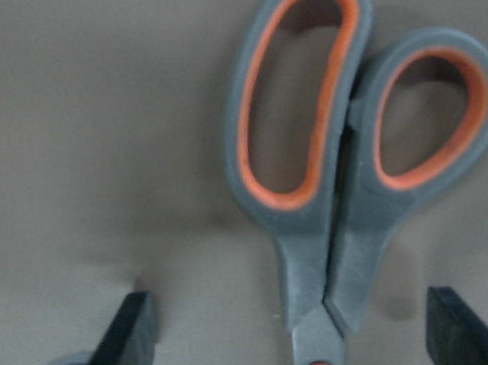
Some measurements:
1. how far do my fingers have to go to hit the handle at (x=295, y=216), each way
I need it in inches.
0.0 inches to the right, 1.5 inches up and 1.0 inches back, relative to the hand.
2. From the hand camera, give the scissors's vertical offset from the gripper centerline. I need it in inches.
Moving 1.1 inches up aligns it.
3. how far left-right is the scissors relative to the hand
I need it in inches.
0.5 inches to the right, more or less.
